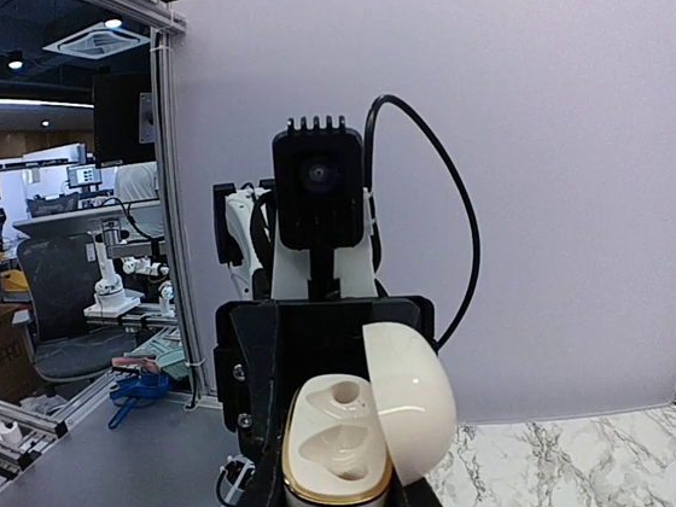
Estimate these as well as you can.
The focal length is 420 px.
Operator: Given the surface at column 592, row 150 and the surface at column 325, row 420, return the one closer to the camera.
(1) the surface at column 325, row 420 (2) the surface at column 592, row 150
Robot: (1) the surface at column 325, row 420
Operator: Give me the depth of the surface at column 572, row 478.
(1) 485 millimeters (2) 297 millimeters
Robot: (1) 485 millimeters
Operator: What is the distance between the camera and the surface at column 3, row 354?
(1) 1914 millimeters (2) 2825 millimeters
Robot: (1) 1914 millimeters
